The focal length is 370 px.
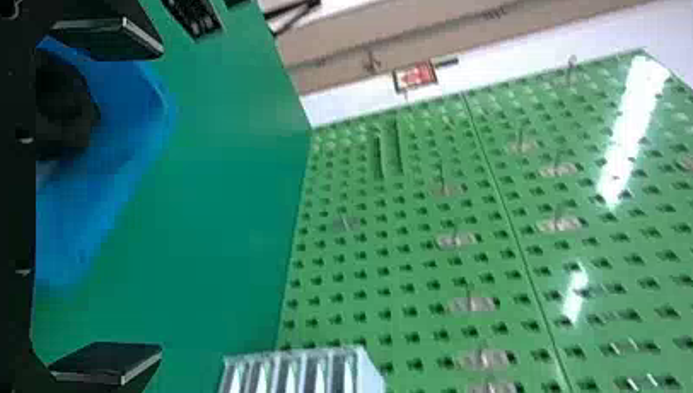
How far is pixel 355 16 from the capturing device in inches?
87.95

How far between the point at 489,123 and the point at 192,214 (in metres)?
0.806

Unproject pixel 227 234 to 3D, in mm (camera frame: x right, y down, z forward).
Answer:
(-207, 67, 642)

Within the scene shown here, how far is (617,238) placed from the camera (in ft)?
2.244

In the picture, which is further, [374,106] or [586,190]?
[374,106]

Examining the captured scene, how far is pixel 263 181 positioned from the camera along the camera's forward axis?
825 mm

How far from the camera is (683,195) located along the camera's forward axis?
696 mm

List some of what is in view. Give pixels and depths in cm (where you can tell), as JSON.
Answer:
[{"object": "bin", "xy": [122, 193], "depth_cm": 32.0}, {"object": "nut", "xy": [64, 110]}]

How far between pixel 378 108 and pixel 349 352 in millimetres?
1102

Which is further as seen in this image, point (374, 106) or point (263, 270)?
point (374, 106)

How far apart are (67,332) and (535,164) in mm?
897

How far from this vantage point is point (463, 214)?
0.820 metres

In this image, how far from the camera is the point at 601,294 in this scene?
615 millimetres

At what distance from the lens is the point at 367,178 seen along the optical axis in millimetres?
1002

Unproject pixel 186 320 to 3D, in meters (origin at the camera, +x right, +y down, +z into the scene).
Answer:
(-0.220, 0.171, 0.502)

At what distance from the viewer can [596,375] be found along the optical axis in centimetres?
53.8

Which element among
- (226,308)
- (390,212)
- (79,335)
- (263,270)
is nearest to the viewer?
(79,335)

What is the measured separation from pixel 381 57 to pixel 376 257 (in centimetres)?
126.1
